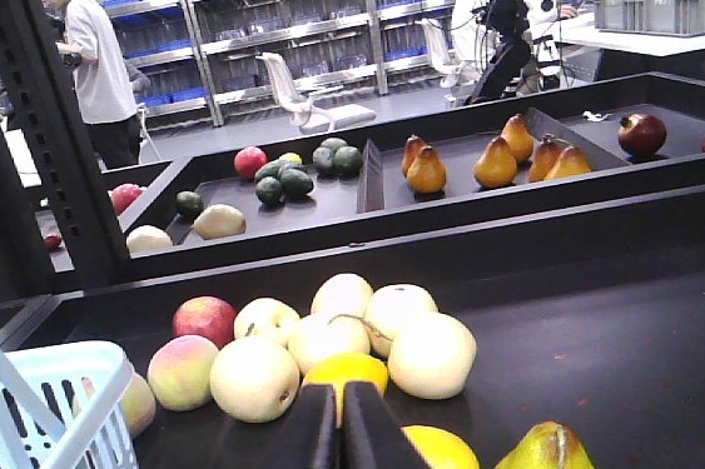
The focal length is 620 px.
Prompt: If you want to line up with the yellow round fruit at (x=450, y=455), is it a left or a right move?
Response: Right.

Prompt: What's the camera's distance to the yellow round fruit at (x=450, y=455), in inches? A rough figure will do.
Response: Around 17 inches.

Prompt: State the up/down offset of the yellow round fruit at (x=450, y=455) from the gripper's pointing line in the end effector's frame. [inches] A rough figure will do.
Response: 8 inches down.

